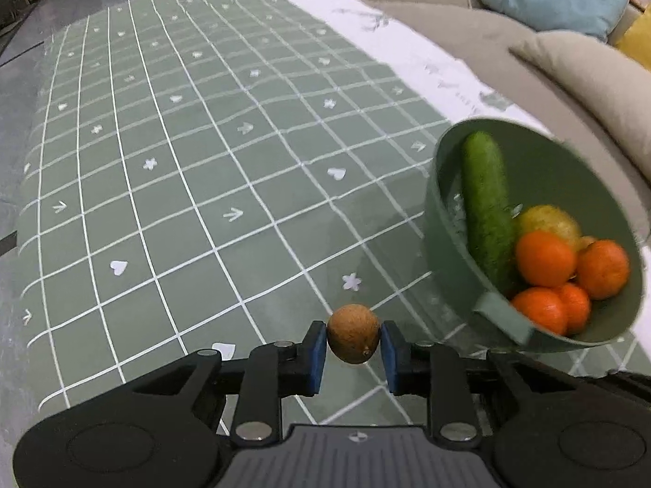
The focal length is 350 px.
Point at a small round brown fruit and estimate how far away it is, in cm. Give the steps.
Position in the image: (354, 334)
Endpoints: (353, 304), (353, 364)
Apparent size = 364 − 304 = 60 px
Physical size ≈ 2.6 cm
Distance = focal length × physical size / apparent size = 350 × 2.6 / 60 = 15.2 cm
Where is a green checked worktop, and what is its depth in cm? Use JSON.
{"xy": [178, 178], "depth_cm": 26.7}
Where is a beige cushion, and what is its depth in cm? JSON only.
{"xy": [617, 107], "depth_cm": 42.8}
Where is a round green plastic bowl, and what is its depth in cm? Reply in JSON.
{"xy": [449, 225], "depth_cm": 18.6}
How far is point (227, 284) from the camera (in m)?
0.227
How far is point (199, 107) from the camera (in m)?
0.321
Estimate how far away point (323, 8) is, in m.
0.528
